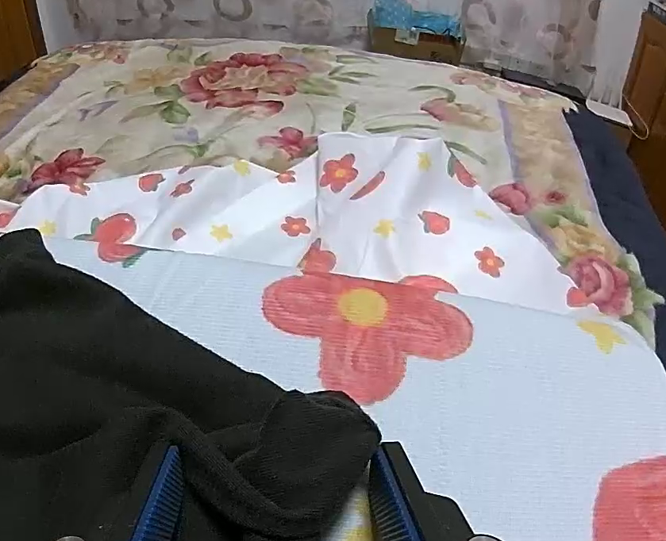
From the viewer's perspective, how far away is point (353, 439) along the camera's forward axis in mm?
121

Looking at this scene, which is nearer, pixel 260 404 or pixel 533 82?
pixel 260 404

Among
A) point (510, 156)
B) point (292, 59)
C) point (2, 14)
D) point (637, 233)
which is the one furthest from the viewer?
point (2, 14)

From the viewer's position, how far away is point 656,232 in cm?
56.5

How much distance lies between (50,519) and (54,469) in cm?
1.6

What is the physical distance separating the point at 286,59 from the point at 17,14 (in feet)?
4.737

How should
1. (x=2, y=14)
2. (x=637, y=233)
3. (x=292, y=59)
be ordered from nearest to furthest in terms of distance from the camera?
(x=637, y=233)
(x=292, y=59)
(x=2, y=14)

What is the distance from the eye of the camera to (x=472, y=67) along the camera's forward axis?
1.588 m

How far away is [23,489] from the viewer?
11.0cm

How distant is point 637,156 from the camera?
5.017ft

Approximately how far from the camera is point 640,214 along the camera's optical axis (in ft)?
1.968

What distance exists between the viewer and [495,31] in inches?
60.87

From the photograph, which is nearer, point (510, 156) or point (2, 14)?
point (510, 156)

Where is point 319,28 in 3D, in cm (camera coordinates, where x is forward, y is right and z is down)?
(167.8, -2.8, -90.6)

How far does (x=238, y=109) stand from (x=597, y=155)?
59.7 cm

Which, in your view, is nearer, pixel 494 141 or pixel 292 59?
pixel 494 141

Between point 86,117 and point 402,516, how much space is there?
78.8cm

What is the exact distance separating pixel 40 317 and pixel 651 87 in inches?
75.79

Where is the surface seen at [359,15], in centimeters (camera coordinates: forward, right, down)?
(162.7, 12.0, -93.8)

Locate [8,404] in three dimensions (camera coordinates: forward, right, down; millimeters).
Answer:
(127, -103, 40)

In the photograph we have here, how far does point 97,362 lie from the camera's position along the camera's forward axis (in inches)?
5.53

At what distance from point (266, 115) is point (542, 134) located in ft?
1.501

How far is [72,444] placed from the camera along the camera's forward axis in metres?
0.122
